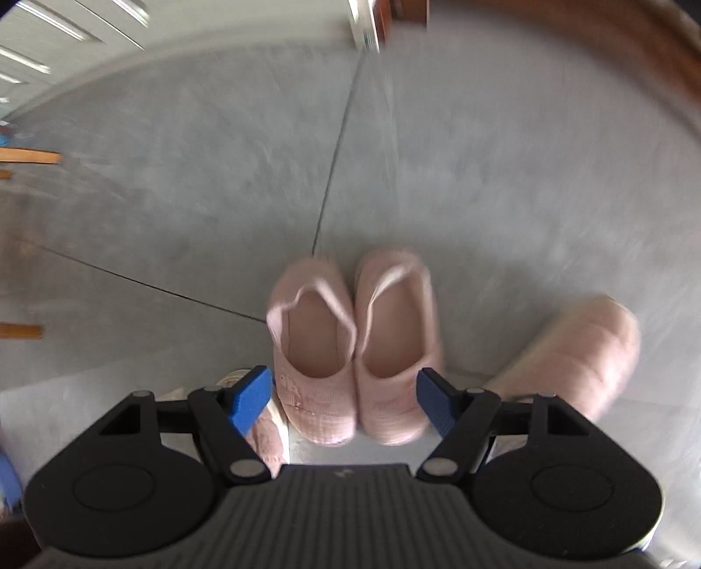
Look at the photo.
Operator: Point (331, 364) and point (102, 180): which one is nearer to the camera?
Robot: Point (331, 364)
Operator: Can you tell how far the grey tiled floor seen at (504, 175) is from the camera?
Robot: 0.369 m
Operator: Estimate the camera's range to point (230, 52).
Robot: 0.423 m
Operator: Which is the closer of the two, point (522, 91) or point (244, 65)?
Robot: Point (522, 91)
Operator: how far apart point (522, 91) and the grey tiled floor seen at (504, 175)
Robot: 0.148 m
Operator: I want to know how far point (495, 140) is from the camera.
Robot: 0.367 m
Operator: What's the depth of point (298, 144) in this frame?
Robot: 0.412 m
Operator: How far off is point (102, 180) from point (244, 65)?
Robot: 0.357 m
